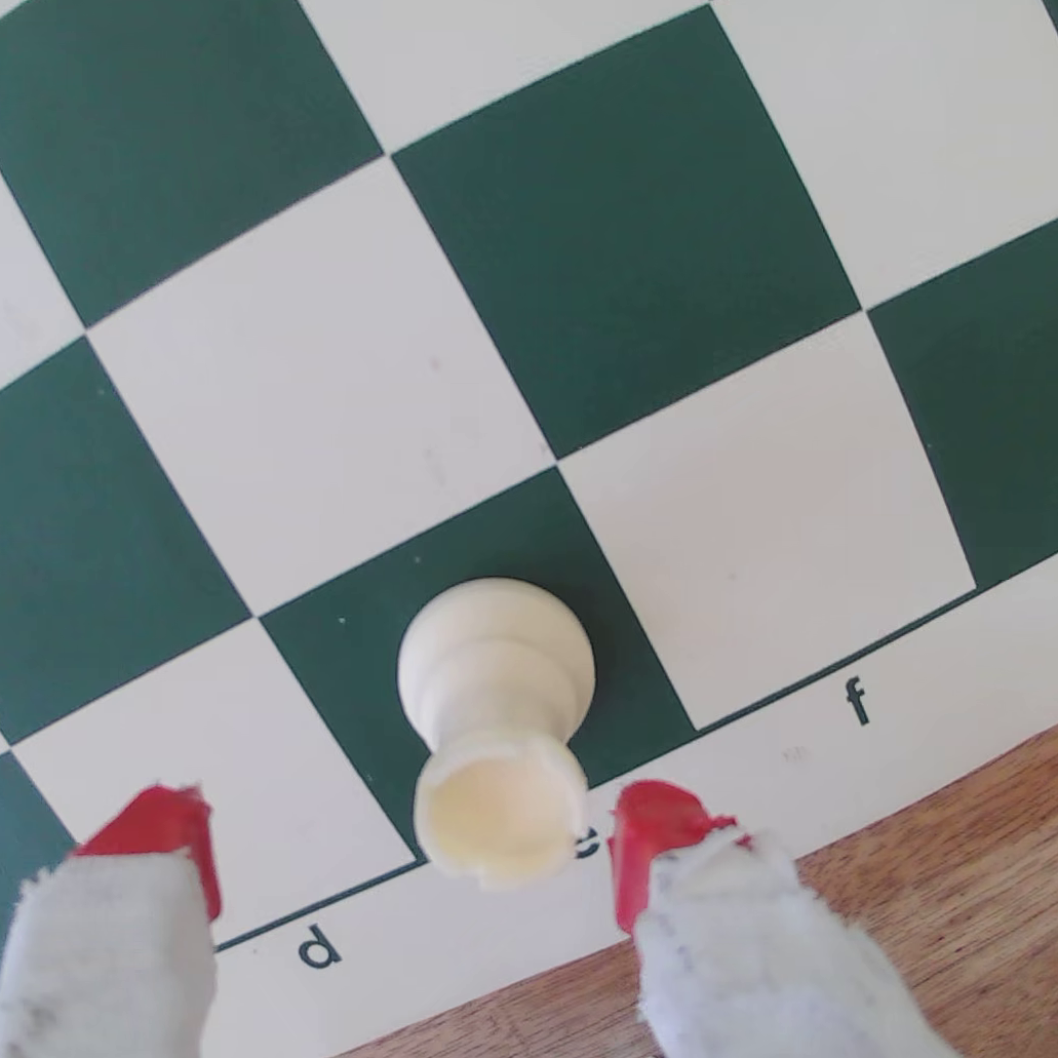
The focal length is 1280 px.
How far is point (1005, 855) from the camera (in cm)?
15.0
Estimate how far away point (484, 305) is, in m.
0.124
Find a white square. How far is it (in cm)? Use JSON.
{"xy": [303, 363], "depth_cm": 12.5}
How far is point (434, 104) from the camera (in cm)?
11.7
